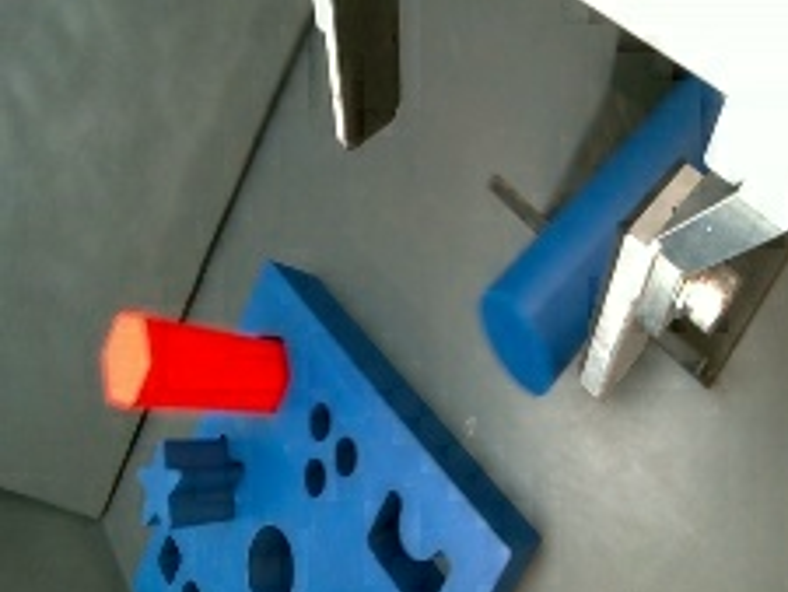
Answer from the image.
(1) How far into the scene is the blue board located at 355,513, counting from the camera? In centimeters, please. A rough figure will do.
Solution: 33
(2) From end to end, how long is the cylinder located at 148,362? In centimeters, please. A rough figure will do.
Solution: 10
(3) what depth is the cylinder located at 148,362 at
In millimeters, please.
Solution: 280
